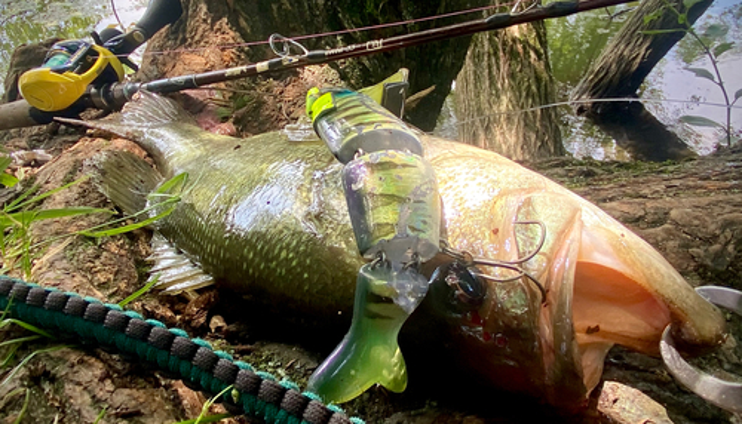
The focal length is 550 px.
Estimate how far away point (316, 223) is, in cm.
28.4
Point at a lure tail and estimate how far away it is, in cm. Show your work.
Position in the image: (368, 340)
Edge pixels: (340, 402), (396, 272)
Span in the image = √((396 − 340)² + (402 − 272)²) = 142 px
True span ≈ 5.5 cm
Depth = focal length × true span / span in the image = 550 × 5.5 / 142 = 21.3 cm
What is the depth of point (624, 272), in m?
0.214
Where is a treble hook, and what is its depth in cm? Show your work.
Position in the image: (502, 264)
Edge pixels: (441, 249), (532, 258)
Span in the image = √((532 − 441)² + (258 − 249)²) = 91 px
True span ≈ 3.8 cm
Depth = focal length × true span / span in the image = 550 × 3.8 / 91 = 23.0 cm
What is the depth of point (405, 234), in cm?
21.8
